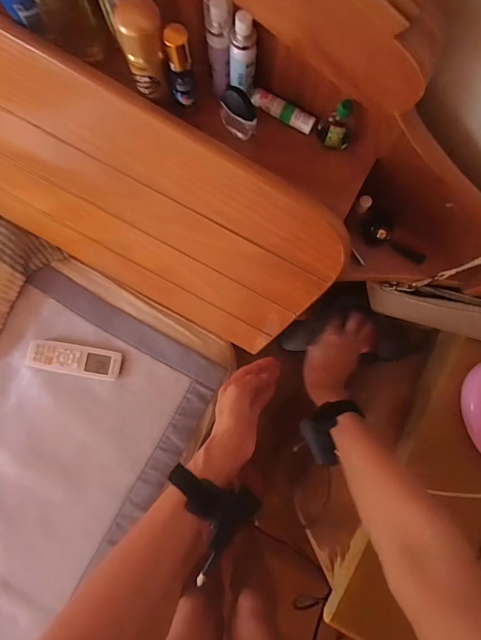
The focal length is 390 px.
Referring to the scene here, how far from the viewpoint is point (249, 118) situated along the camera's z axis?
0.344 meters

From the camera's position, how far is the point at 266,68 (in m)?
0.345

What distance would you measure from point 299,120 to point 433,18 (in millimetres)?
139

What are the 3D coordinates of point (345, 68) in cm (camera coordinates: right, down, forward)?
(7.5, -18.1, 27.7)

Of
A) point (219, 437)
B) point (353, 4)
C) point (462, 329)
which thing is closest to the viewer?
point (353, 4)

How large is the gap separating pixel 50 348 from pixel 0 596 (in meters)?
0.430

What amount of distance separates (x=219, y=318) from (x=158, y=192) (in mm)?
317

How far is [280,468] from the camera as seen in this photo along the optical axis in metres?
1.204

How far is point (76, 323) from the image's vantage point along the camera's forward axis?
2.312 ft

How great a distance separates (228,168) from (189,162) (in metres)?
0.041

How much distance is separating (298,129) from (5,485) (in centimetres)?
73.0

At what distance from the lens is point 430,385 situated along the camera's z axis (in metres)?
0.572

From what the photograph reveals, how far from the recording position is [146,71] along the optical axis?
1.081 feet

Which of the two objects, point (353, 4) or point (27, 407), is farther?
point (27, 407)

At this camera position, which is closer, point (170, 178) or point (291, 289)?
point (170, 178)

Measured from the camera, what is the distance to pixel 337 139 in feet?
1.175

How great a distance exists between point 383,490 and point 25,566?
622mm

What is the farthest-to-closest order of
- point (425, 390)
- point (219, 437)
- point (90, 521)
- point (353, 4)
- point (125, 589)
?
point (90, 521) > point (425, 390) > point (219, 437) > point (125, 589) > point (353, 4)

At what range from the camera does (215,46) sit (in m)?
0.325

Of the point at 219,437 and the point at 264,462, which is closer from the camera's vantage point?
the point at 219,437

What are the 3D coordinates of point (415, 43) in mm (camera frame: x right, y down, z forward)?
(111, -175, 245)

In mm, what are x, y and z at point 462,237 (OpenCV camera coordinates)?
(246, -92, 429)

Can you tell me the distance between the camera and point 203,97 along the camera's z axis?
0.368 m
